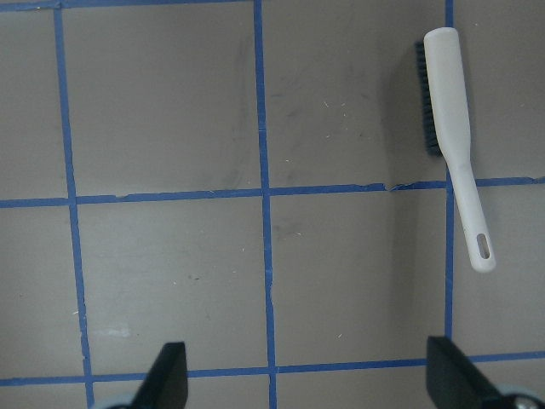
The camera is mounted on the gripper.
Tell me if pixel <305, 204> is nearer to the camera than 30 centimeters. Write 1 for yes and 0 for no.
0

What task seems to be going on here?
The gripper may be about to pick up the brush from the surface.

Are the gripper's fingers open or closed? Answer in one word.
Open

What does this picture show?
A white-handled brush with dark bristles lies on a grey surface marked with a grid of blue lines, with dark gripper fingers at the bottom edge.

